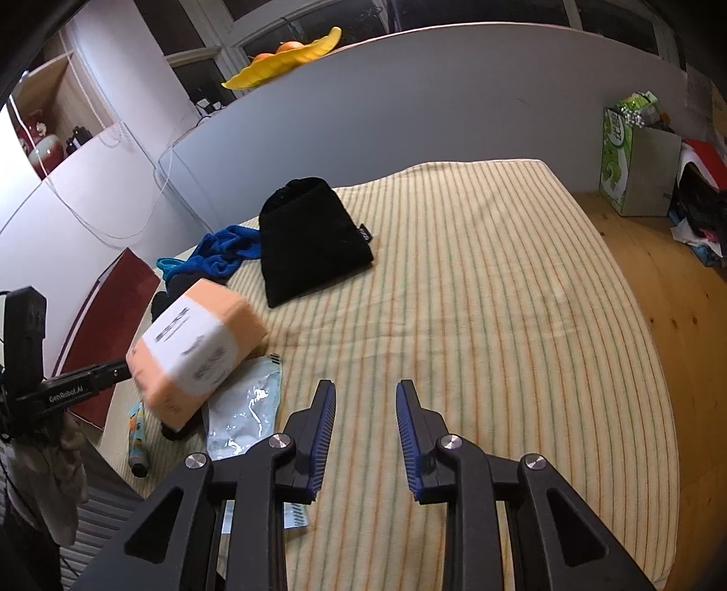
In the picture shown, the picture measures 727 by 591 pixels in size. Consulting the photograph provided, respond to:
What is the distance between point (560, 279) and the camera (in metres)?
0.167

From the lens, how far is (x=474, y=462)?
64 mm

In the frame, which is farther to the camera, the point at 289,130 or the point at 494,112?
the point at 289,130

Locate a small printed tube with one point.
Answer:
(136, 437)

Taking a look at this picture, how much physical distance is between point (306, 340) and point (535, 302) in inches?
6.71

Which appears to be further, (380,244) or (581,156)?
(581,156)

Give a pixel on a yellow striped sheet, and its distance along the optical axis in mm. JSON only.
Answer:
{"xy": [477, 282], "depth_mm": 192}

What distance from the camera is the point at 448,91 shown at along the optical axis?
402 millimetres

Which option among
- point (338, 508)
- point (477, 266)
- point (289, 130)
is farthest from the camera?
point (289, 130)

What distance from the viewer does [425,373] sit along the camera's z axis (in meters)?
0.166

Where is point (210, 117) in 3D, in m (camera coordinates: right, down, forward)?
(-0.368, -0.468, 0.466)

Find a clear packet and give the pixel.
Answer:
(243,405)

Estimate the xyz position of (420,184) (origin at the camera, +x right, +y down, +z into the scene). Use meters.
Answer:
(0.064, -0.150, 0.296)

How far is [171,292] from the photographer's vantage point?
0.876 feet

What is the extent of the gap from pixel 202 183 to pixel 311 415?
784 mm

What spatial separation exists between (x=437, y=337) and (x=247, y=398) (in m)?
0.138

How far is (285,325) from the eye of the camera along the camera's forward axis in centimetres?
22.7

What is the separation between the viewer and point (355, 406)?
0.169 m

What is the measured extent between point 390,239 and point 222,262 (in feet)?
0.663

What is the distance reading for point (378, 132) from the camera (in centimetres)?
50.0
